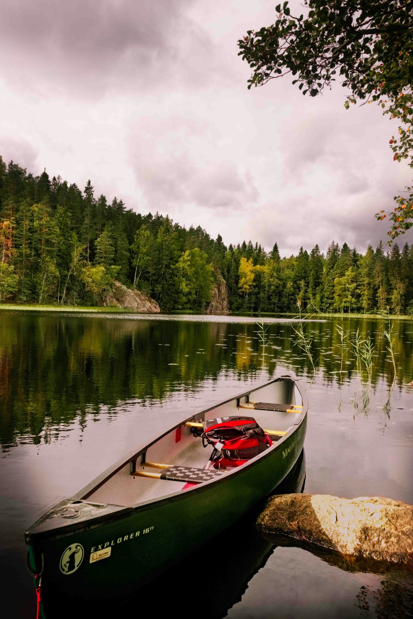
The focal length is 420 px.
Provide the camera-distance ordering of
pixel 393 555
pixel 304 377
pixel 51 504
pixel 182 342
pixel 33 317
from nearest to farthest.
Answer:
pixel 393 555
pixel 51 504
pixel 304 377
pixel 182 342
pixel 33 317

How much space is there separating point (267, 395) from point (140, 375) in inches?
310

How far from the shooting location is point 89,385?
50.9 feet

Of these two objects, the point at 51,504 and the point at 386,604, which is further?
the point at 51,504

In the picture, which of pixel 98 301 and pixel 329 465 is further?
pixel 98 301

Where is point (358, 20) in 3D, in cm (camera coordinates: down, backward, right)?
(-398, -572, 209)

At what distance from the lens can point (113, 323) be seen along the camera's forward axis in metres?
46.5

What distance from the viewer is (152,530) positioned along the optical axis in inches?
169

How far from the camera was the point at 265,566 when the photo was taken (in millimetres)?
5480

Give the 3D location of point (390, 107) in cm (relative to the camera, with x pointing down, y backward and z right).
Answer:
(-405, -830, 367)

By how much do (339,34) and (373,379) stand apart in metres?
16.0

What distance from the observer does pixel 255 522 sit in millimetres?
6402

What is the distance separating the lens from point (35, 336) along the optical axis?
94.5 feet

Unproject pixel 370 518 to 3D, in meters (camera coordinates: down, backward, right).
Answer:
(2.90, -5.78, 2.28)

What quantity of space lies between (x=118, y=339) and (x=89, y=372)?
12.3 meters

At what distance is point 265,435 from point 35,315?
159ft

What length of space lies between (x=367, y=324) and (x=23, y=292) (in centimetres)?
5613

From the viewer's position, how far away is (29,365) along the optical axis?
722 inches

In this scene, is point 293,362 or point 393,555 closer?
point 393,555

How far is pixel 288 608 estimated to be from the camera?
15.5 feet

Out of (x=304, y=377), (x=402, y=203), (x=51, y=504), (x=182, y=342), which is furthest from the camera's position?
(x=182, y=342)

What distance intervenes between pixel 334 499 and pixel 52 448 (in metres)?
5.89

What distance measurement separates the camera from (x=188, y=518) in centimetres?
480
